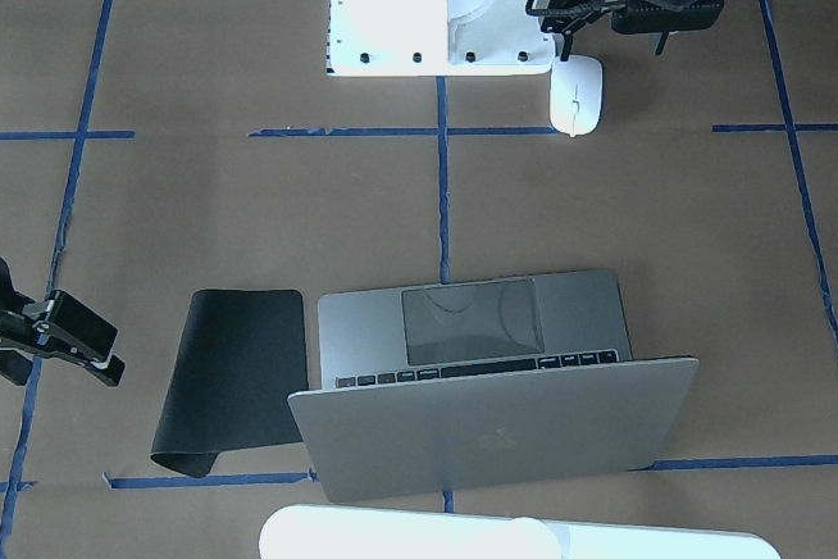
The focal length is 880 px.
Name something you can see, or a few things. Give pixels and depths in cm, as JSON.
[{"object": "grey laptop", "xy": [428, 390], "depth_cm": 64.8}, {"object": "white computer mouse", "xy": [577, 81], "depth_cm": 100.7}]
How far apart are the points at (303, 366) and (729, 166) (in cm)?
52.2
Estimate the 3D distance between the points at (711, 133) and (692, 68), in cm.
9.9
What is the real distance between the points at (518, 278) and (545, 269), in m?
0.03
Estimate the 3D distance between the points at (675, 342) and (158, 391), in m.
0.51
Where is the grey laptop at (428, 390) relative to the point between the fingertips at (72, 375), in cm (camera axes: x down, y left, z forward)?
1.1, -29.8, -7.5
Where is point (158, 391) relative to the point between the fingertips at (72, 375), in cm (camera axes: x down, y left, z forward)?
1.7, -1.8, 13.1
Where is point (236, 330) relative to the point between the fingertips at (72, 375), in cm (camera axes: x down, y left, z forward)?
-4.3, -8.5, 15.9
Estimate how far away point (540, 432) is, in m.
0.73
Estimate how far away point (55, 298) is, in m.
0.62
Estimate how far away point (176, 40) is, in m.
1.03
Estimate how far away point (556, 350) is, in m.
0.88
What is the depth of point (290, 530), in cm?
46.3
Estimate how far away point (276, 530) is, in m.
0.46
